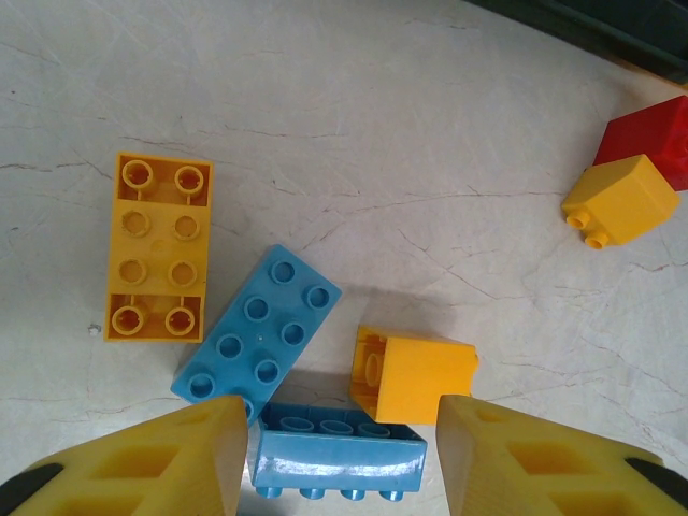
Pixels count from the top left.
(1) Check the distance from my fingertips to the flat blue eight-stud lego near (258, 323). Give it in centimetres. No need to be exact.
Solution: around 7 cm
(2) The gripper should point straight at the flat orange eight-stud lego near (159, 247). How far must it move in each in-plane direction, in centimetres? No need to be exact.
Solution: left by 6 cm / up by 1 cm
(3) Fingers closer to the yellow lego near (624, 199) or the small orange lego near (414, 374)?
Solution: the small orange lego
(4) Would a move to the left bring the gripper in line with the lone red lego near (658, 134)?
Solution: no
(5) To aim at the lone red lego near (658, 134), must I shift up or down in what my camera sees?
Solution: up
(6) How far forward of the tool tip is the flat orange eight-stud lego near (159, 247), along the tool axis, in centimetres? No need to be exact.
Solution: around 6 cm
